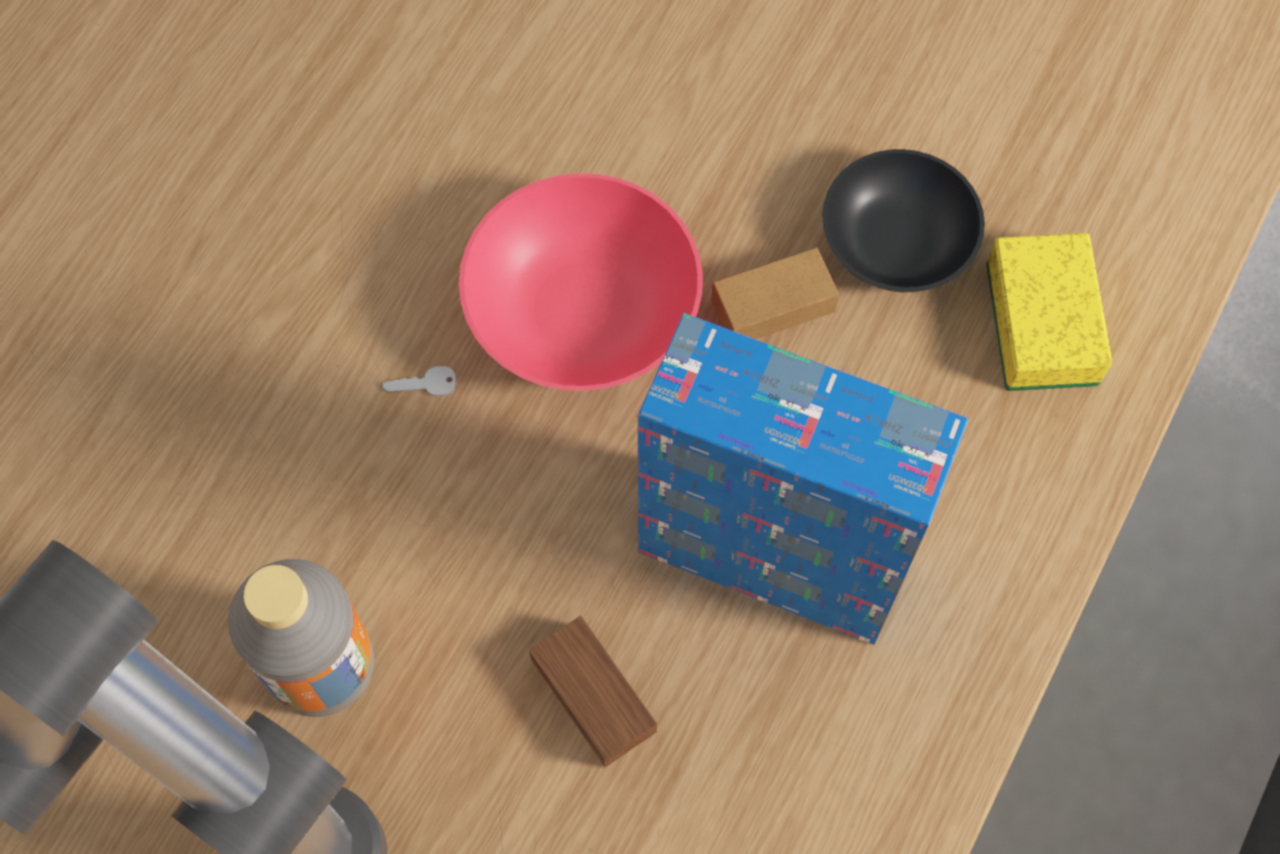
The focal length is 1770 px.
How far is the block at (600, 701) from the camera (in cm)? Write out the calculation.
Physical span ≈ 7.9 cm
Endpoints: (554, 633), (632, 748)
Span in the image = √((632 − 554)² + (748 − 633)²) = 139 px
Depth = focal length × physical span ÷ span in the image = 1770 × 7.9 ÷ 139 = 100.6 cm
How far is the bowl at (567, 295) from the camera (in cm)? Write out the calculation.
Physical span ≈ 14.4 cm
Endpoints: (511, 371), (647, 190)
Span in the image = √((647 − 511)² + (371 − 190)²) = 226 px
Depth = focal length × physical span ÷ span in the image = 1770 × 14.4 ÷ 226 = 112.8 cm
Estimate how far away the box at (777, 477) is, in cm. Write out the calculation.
Physical span ≈ 14.8 cm
Endpoints: (638, 425), (924, 532)
Span in the image = √((924 − 638)² + (532 − 425)²) = 305 px
Depth = focal length × physical span ÷ span in the image = 1770 × 14.8 ÷ 305 = 85.9 cm
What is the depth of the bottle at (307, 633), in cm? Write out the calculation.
Physical span ≈ 6.2 cm
Endpoints: (255, 674), (349, 601)
Span in the image = √((349 − 255)² + (674 − 601)²) = 119 px
Depth = focal length × physical span ÷ span in the image = 1770 × 6.2 ÷ 119 = 92.2 cm
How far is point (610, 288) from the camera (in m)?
1.116
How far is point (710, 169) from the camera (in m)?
1.154
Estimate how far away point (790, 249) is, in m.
1.131
